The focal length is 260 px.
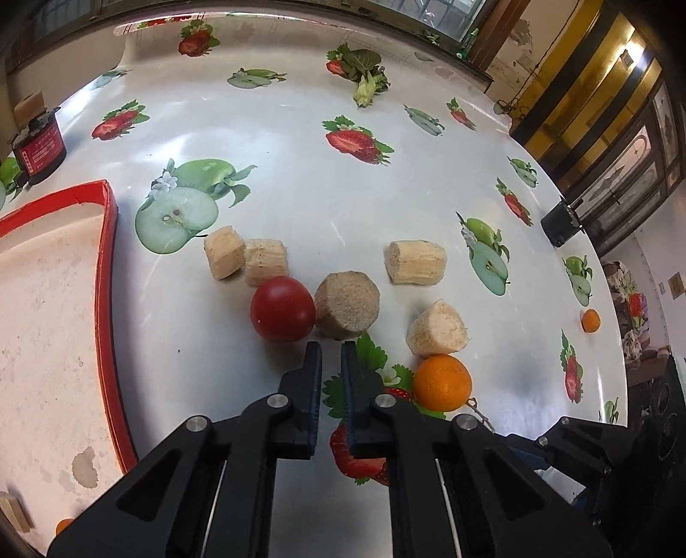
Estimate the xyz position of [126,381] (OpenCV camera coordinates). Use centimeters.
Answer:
(-10.6, 5.2, 10.0)

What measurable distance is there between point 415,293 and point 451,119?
443 millimetres

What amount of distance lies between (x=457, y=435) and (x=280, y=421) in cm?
5.4

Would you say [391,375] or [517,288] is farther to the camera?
[517,288]

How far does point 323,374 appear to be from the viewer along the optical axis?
0.136 m

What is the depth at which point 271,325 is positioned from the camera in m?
0.116

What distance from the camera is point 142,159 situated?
0.166 meters

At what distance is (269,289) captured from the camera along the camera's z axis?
4.67 inches

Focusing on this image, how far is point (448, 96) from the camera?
42.7 centimetres

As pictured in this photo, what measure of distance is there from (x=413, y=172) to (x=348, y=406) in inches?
9.67

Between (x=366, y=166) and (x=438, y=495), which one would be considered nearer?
(x=438, y=495)

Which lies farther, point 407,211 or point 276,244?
point 407,211

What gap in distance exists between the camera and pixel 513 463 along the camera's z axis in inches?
1.73

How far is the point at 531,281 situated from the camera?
240mm

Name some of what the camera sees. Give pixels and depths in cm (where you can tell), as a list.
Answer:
- dark jar (38, 148)
- round cut chunk (347, 306): 12.6 cm
- small block (15, 510)
- stubby chunk (437, 329): 13.4 cm
- red tomato (282, 308): 11.6 cm
- red tray (109, 257): 11.1 cm

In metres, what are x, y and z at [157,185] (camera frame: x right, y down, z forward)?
(-0.130, -0.073, 0.159)

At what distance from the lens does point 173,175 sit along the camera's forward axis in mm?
167

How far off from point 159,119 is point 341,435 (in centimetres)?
31.8
